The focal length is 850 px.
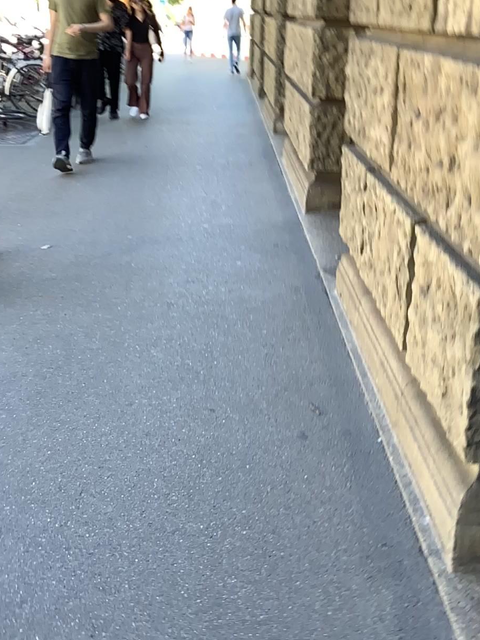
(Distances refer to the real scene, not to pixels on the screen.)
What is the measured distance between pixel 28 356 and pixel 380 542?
1766 mm

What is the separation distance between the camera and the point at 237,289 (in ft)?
14.0

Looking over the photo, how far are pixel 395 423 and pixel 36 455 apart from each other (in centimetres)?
116

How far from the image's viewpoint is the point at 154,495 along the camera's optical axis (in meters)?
2.55

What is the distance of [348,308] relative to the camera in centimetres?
398

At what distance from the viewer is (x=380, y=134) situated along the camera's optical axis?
308 centimetres

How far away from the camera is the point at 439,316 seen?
2.29 m

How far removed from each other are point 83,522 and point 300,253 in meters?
2.76

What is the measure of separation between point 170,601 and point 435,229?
118 centimetres

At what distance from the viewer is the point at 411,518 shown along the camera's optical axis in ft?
7.92

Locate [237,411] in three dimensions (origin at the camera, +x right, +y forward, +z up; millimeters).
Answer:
(-7, 3044, -324)

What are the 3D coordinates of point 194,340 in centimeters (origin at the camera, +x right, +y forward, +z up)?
(-19, 365, -9)

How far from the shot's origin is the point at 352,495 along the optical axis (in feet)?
8.34

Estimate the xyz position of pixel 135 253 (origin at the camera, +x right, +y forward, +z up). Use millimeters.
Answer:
(-596, 4819, 379)

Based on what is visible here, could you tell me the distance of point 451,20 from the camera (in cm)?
210

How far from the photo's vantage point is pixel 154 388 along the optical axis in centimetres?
322
